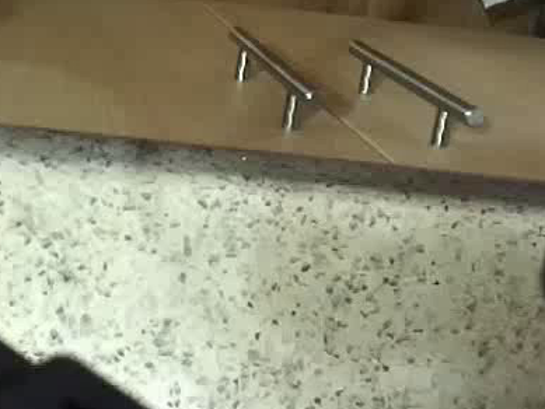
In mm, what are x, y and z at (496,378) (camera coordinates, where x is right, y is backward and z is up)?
(88, -447, -70)

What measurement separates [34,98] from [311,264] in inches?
9.43

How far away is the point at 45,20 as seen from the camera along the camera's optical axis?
0.87 meters

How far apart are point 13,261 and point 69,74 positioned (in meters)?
0.30

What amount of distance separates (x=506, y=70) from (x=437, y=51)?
0.09 m

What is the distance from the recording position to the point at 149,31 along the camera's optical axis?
907 millimetres

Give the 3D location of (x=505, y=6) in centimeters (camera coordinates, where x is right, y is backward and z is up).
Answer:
(28.8, -135.5, 25.3)

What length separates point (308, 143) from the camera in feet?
1.97

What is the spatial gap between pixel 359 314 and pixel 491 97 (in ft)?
1.54

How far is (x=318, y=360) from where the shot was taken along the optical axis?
16.71 inches

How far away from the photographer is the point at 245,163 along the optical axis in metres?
0.40

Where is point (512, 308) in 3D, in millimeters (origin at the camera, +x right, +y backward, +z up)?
(93, -438, -40)

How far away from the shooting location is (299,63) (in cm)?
88.1

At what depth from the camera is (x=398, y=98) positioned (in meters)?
0.80

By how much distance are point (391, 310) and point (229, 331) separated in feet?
0.21

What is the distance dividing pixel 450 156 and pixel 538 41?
691 millimetres

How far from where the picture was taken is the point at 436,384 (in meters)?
0.44

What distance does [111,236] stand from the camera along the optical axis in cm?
38.5
